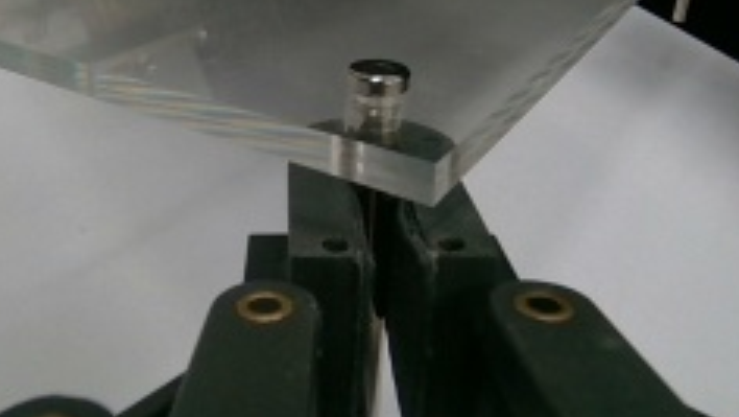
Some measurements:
depth reading for pixel (70, 136): 0.183 metres
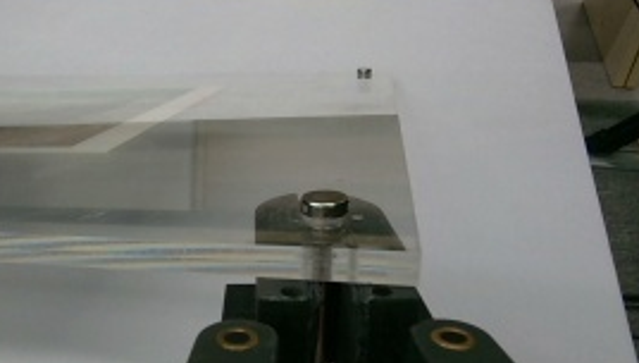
depth reading for pixel (225, 328): 0.073 metres
